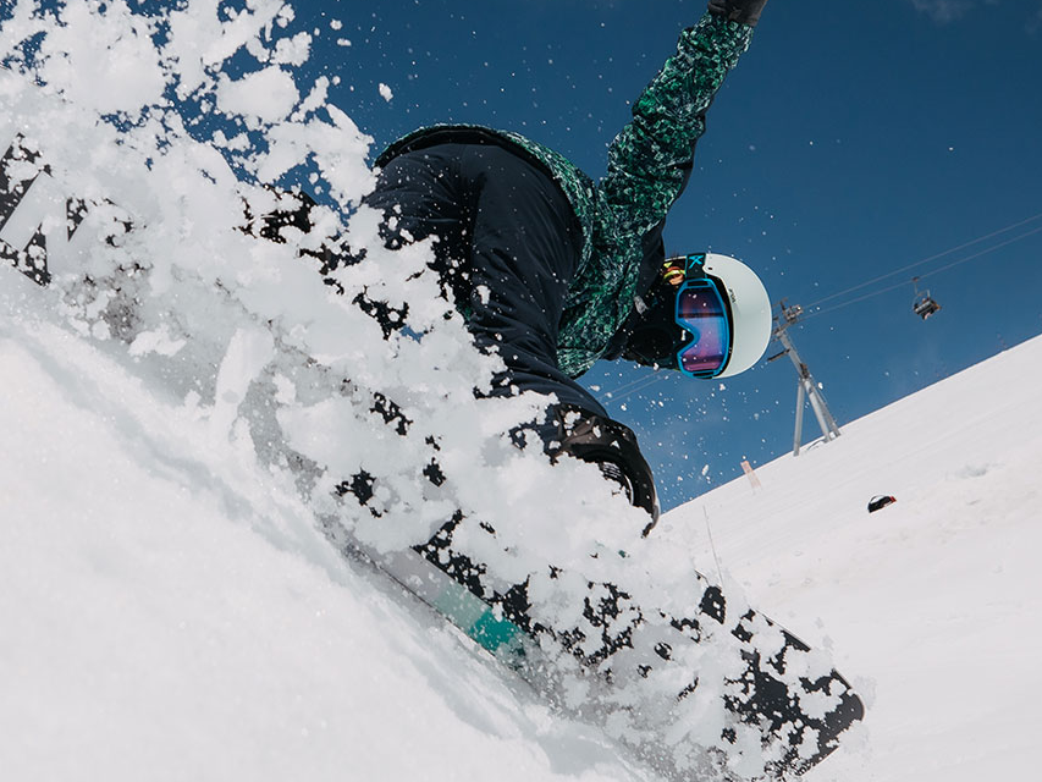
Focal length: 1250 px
Measured in 3D, the distance from the snowboard @ (336, 403) to the snow pants @ (492, 252) is 67 centimeters.
The scene depth at the snowboard is 154 centimeters.
Measured from the camera, pixel (67, 248) is 162 centimeters away.
Measured from the camera, the snow pants are 214 centimeters away.
From the viewpoint of this photo, pixel (591, 627) is 160 centimeters away.
